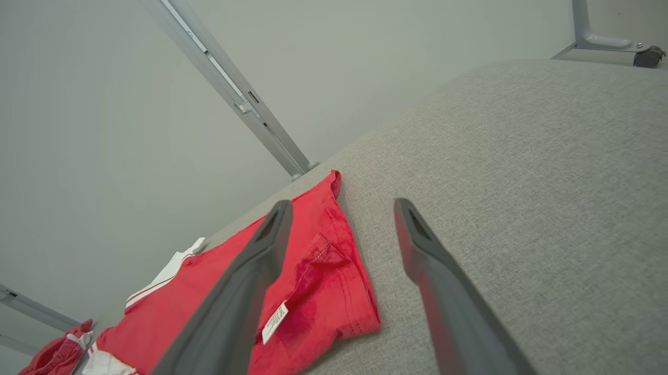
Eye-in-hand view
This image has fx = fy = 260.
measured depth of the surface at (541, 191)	7in
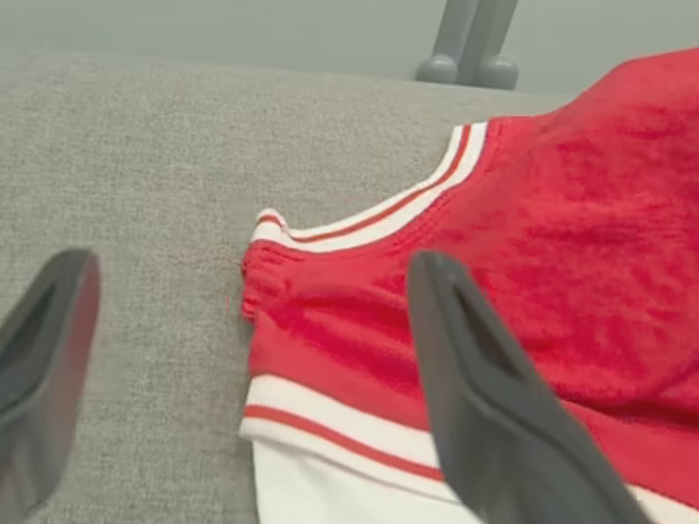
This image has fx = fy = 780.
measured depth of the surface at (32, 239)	10in
